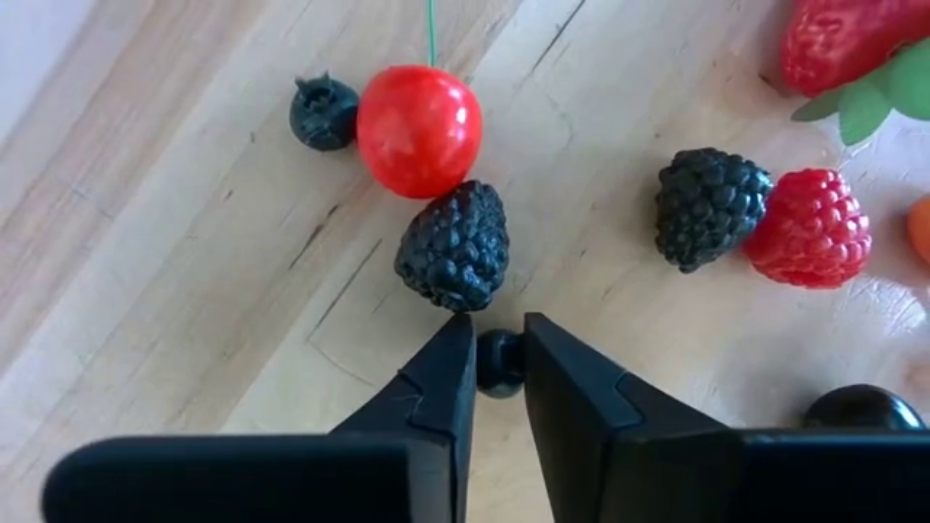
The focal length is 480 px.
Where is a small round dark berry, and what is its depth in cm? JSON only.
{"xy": [500, 361], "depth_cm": 10.6}
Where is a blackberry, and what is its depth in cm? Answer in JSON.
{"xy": [457, 243], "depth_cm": 9.1}
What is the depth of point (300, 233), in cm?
10.6
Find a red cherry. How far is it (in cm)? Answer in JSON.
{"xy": [419, 130], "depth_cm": 8.9}
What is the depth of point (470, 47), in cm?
10.6
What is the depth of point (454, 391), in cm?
7.0
